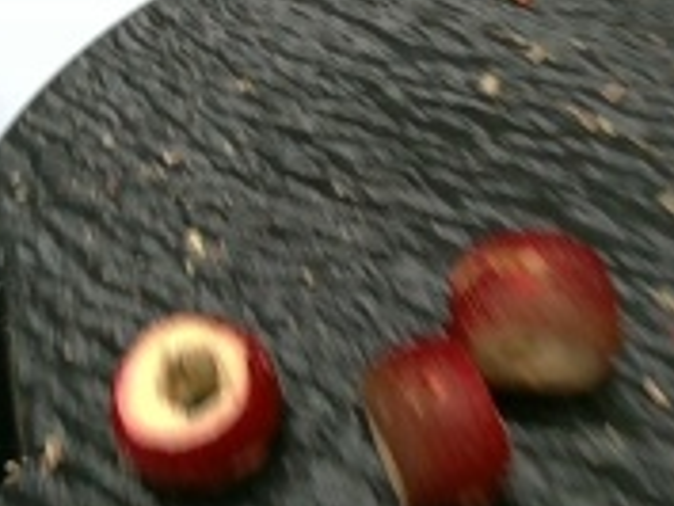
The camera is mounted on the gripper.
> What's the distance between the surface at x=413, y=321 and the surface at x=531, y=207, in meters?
approx. 0.037 m
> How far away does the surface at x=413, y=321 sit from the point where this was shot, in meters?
approx. 0.169 m
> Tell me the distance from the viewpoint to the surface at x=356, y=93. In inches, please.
approx. 8.1 in
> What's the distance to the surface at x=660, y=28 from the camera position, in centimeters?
approx. 19.2 cm
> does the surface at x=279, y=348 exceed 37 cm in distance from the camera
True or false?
false
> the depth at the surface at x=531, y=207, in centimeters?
approx. 18.0 cm
